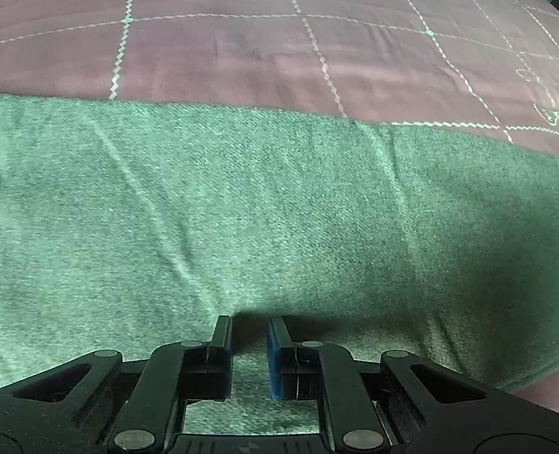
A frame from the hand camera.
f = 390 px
- point (210, 4) → the grey-green pants @ (155, 207) length: 22.2 centimetres
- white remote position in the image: no white remote visible
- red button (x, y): no red button visible
- depth reading for point (329, 65): 28.7 centimetres
- larger camera distance the pink quilted bedspread @ (229, 29) or point (184, 102): the pink quilted bedspread @ (229, 29)
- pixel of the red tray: not in frame
